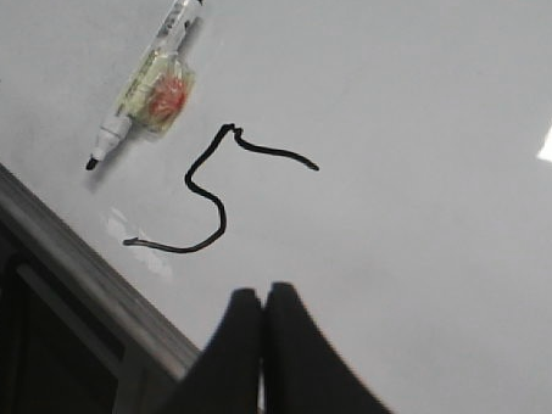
Now determine: the spot at (x=260, y=263) or the spot at (x=497, y=331), which is farther from the camera? Use a full sentence. -> Depth comparison of the spot at (x=260, y=263) and the spot at (x=497, y=331): the farther is the spot at (x=260, y=263).
Which is the closer of the two, the spot at (x=278, y=262) or the spot at (x=74, y=124)? Use a full sentence. -> Checking the spot at (x=278, y=262) against the spot at (x=74, y=124), the one with less depth is the spot at (x=278, y=262).
Which is further into the scene, the spot at (x=352, y=21) or the spot at (x=523, y=174)? Use a full sentence. -> Of the pair the spot at (x=352, y=21) and the spot at (x=523, y=174), the one farther out is the spot at (x=352, y=21).
how far between the spot at (x=260, y=263) and the spot at (x=352, y=21)
Use a full sentence. -> Taking depth into account, the spot at (x=260, y=263) and the spot at (x=352, y=21) are 0.156m apart.
Distance from camera to the spot at (x=416, y=185): does it exceed 0.2m? -> Yes.
What's the 3D distance the spot at (x=416, y=185) to the spot at (x=523, y=174)? Use a full sentence. -> The spot at (x=416, y=185) and the spot at (x=523, y=174) sit about 0.051m from each other.
Give the 3D distance separating the spot at (x=278, y=262) and the spot at (x=74, y=124). Tell me briefly. -> Straight-line distance, the spot at (x=278, y=262) to the spot at (x=74, y=124): 0.172m.
